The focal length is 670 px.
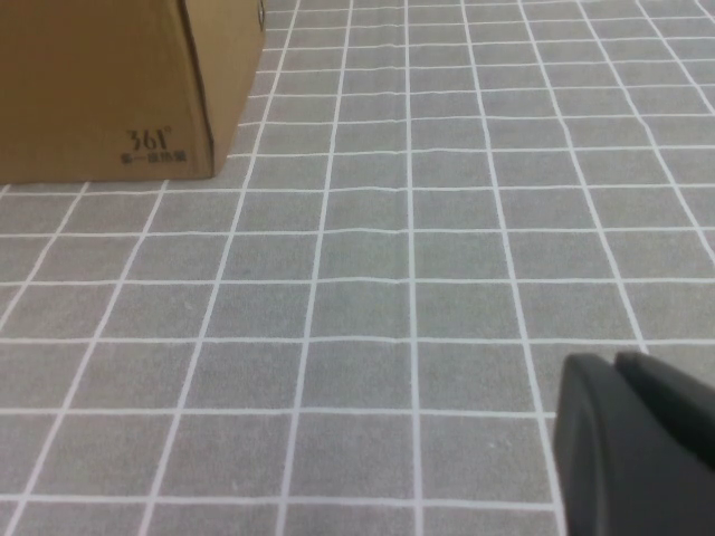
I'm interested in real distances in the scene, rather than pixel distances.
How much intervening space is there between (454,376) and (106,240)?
201 mm

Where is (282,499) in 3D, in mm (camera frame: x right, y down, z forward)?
(-24, 80, 242)

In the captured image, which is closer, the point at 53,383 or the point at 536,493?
the point at 536,493

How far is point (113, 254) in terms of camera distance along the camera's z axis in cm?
35.2

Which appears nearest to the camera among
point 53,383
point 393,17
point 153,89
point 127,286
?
point 53,383

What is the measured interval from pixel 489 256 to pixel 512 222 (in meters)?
0.031

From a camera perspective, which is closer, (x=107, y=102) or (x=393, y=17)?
(x=107, y=102)

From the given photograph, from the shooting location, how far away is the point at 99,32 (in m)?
0.340

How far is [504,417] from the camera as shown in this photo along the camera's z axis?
0.264 meters

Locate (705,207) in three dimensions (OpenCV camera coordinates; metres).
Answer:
(0.188, -0.036, 0.357)

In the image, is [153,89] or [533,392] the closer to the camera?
[533,392]

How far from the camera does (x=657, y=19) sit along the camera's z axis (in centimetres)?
54.3

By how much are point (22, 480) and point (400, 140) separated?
11.06 inches

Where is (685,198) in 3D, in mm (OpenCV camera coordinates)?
(181, -42, 364)

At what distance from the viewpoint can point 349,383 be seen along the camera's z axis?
11.00 inches

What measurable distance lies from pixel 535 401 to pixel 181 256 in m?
0.189

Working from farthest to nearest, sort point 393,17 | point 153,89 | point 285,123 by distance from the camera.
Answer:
point 393,17
point 285,123
point 153,89

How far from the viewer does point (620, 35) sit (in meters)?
0.524

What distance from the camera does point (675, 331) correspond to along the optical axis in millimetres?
293

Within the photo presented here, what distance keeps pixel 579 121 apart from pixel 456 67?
11.0 cm

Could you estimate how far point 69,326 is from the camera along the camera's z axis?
31.3cm

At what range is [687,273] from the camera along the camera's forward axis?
12.61 inches

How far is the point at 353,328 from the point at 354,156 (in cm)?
14.6
